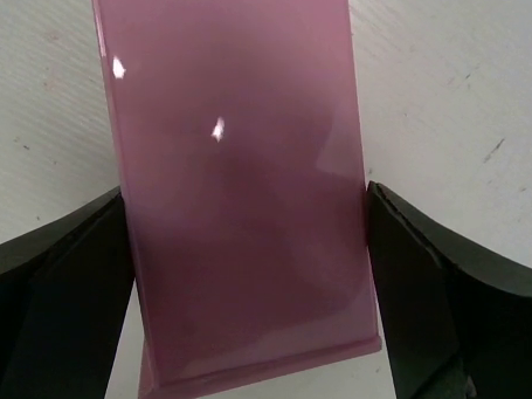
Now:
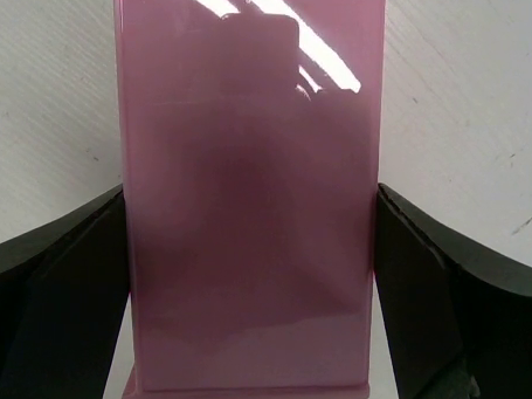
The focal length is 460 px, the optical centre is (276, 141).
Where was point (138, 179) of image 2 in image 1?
moved
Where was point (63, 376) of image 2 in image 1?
on the gripper
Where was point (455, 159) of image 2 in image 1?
[405, 89]
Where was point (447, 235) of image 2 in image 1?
on the gripper
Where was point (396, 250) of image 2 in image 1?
on the gripper
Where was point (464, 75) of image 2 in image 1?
out of view
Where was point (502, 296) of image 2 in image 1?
on the gripper
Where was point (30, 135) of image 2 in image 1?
out of view
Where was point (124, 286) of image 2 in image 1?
on the gripper
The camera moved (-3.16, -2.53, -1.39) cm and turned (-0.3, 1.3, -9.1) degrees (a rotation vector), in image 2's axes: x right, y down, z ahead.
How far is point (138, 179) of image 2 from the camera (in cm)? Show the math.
Same point in image 1: it moved, so can't triangulate
Estimated depth ≈ 12.2 cm
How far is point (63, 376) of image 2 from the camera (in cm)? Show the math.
Same point in image 1: it moves with the camera, so can't triangulate
Estimated depth ≈ 9.2 cm
